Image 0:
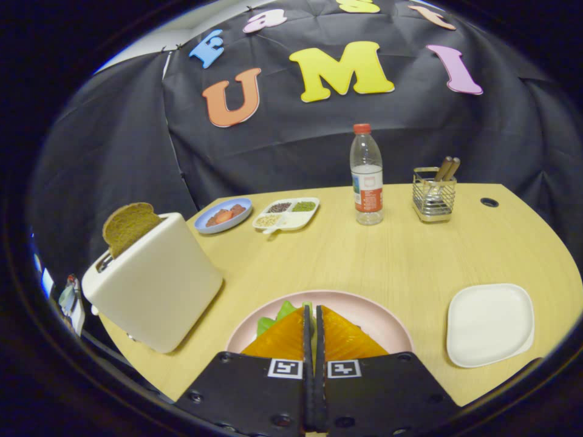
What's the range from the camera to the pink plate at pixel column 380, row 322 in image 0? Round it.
About 17 cm.
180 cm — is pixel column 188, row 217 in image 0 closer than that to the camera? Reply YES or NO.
YES
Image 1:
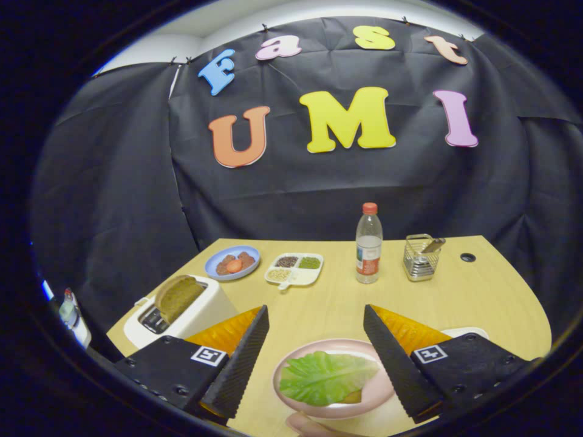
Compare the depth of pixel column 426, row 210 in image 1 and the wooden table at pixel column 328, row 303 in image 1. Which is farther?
It's pixel column 426, row 210 in image 1.
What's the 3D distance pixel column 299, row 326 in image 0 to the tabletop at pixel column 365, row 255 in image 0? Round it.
approx 25 cm
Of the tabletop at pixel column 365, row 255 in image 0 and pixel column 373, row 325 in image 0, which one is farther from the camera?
The tabletop at pixel column 365, row 255 in image 0, by depth.
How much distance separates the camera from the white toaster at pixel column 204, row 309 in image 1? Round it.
The camera is 25 cm from the white toaster at pixel column 204, row 309 in image 1.
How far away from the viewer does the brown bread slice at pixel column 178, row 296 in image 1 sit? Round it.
The brown bread slice at pixel column 178, row 296 in image 1 sits about 24 cm away.
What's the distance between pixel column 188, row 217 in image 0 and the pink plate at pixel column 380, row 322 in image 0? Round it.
The distance is about 110 cm.
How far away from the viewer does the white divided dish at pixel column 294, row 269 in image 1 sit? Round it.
Close to 56 cm.
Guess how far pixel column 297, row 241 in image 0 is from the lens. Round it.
The camera is 41 cm from pixel column 297, row 241 in image 0.
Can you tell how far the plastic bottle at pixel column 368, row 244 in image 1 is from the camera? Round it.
42 cm, roughly.
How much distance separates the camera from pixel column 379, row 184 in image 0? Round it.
I'd estimate 35 cm.
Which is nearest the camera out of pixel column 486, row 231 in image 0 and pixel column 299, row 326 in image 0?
Should be pixel column 299, row 326 in image 0.
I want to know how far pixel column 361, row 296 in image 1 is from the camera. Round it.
Pixel column 361, row 296 in image 1 sits about 42 cm away.
